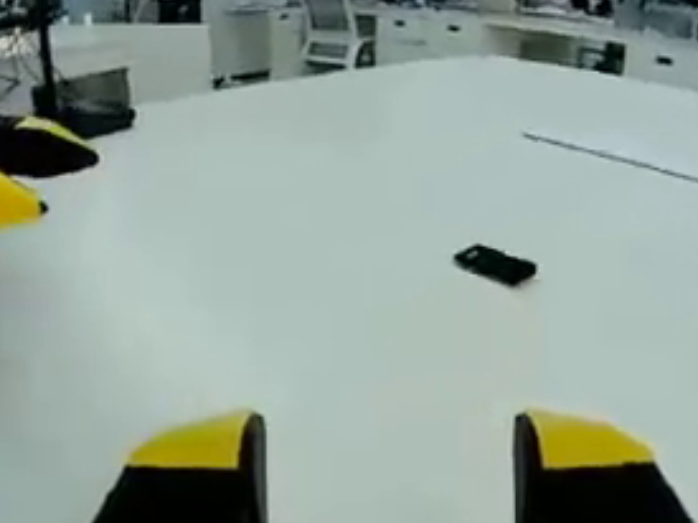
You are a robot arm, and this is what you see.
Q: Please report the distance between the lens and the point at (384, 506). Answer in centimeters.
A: roughly 15.6 cm
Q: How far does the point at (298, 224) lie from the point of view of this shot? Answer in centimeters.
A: roughly 33.6 cm
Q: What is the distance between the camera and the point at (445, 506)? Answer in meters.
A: roughly 0.155 m
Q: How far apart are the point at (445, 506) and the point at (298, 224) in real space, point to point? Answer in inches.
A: roughly 8.5 in
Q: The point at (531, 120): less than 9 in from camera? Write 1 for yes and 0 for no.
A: 0
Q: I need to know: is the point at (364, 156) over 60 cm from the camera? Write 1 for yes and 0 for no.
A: 0
